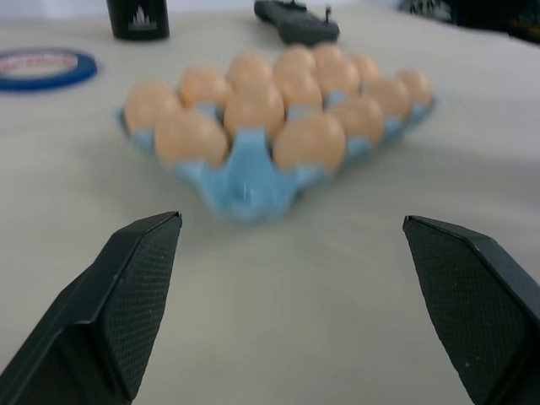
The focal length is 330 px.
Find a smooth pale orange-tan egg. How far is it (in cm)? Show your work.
Location: (314, 139)
Edge pixels: (274, 141), (345, 143)
Size in pixels = sqrt((345 - 274)**2 + (143 - 141)**2) = 71 px
True size ~ 4.3 cm
Distance = focal length * true size / size in pixels = 330 * 4.3 / 71 = 20.0 cm
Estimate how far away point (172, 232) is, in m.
0.094
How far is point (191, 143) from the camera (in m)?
0.185
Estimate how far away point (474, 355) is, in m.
0.068
